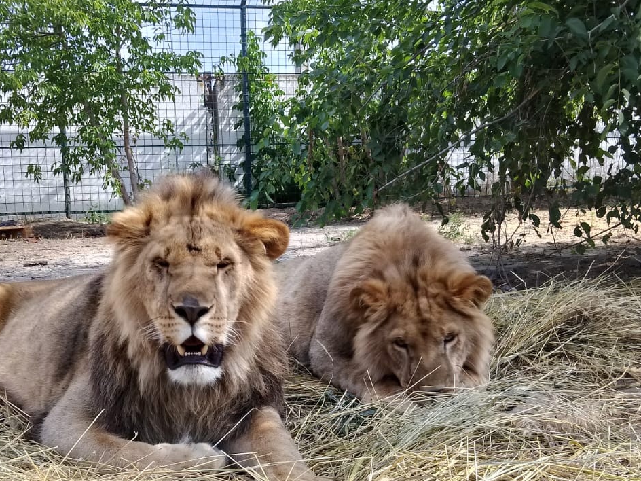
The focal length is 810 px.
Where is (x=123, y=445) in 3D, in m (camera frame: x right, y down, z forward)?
(-0.80, 0.83, 3.20)

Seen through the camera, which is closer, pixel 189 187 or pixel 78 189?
pixel 189 187

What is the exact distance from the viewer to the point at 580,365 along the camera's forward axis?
187 inches

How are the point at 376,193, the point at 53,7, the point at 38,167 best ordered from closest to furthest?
the point at 376,193, the point at 53,7, the point at 38,167

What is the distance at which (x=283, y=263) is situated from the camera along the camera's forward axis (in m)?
7.33

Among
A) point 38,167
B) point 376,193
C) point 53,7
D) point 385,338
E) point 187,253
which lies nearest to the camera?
point 187,253

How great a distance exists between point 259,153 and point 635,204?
31.2ft

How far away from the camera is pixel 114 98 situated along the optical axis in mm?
13438

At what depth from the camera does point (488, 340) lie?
449cm

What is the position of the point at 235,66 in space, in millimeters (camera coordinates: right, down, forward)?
(-1549, -3135, 14981)

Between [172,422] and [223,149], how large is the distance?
1245 cm

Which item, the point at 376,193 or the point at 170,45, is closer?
the point at 376,193

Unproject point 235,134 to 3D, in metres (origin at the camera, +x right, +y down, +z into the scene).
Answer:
(-1.62, -1.99, 15.52)

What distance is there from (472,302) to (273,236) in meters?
1.36

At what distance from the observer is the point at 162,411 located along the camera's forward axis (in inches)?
138

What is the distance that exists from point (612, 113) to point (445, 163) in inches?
46.7

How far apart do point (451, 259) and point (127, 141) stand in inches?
397

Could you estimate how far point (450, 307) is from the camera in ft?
14.2

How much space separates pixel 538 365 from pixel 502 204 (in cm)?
239

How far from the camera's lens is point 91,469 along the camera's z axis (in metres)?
3.06

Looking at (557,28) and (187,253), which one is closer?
(187,253)

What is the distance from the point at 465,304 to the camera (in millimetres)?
4321

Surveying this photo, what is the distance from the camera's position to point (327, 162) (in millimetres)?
6128
